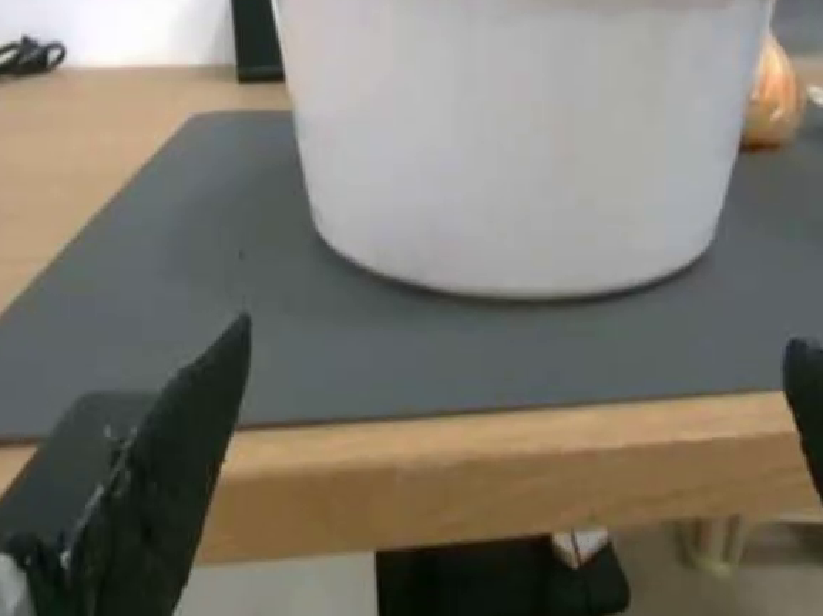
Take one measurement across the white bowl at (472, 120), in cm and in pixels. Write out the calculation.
Physical span ≈ 17.6 cm
Endpoints: (296, 120), (743, 122)
Span in the image = √((743 − 296)² + (122 − 120)²) = 447 px
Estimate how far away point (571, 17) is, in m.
0.22
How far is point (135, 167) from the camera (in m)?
0.45
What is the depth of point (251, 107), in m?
0.59
